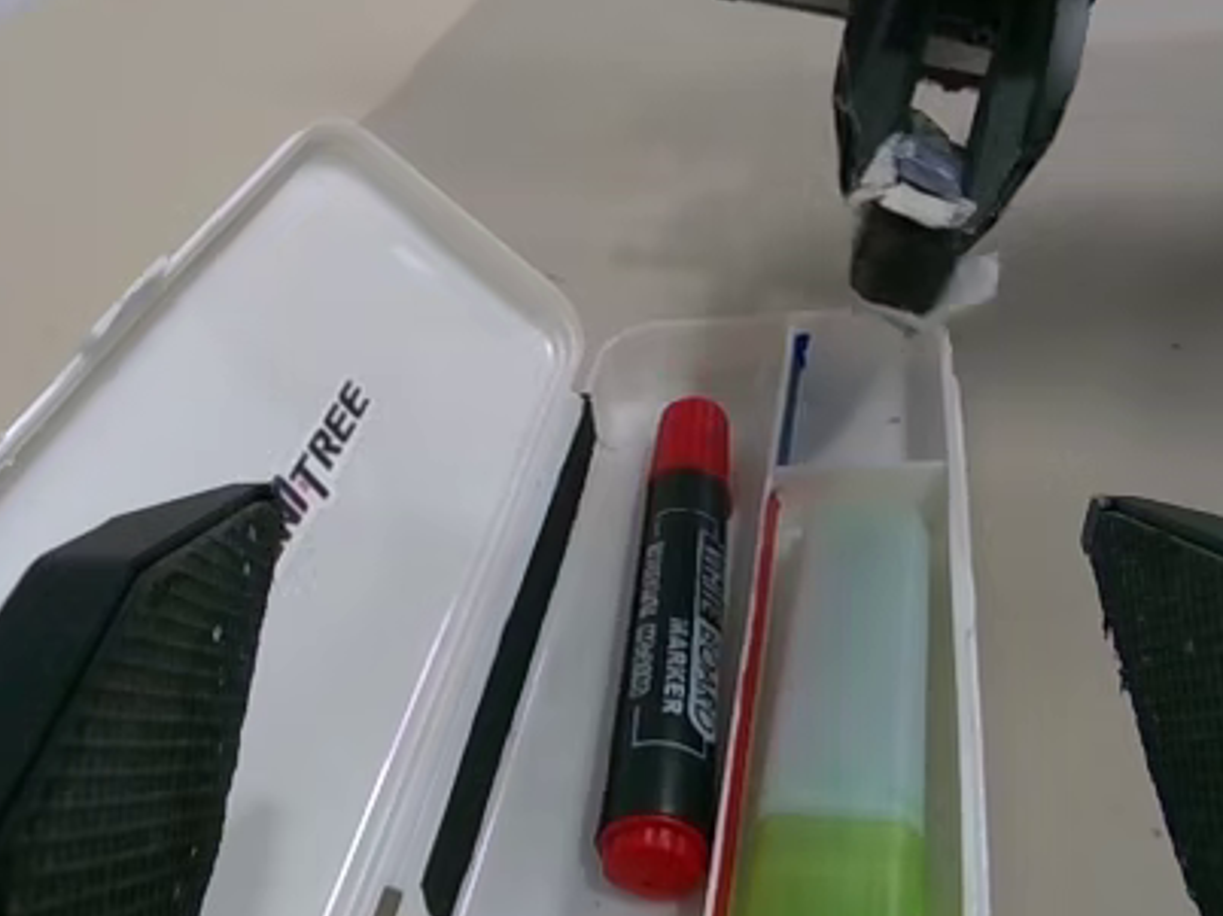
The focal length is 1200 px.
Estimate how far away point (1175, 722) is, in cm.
8.8
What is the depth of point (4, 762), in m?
0.061
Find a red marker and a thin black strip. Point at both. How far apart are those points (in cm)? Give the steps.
Red marker: at (664, 756), depth ≈ 21.2 cm
Thin black strip: at (476, 771), depth ≈ 22.9 cm
Difference in the image plane ≈ 3.6 cm
Depth difference = 22.9 − 21.2 = 1.7 cm
Distance = √(difference in the image plane² + depth difference²) = √(3.6² + 1.7²) = 4.0 cm
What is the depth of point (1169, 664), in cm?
8.9
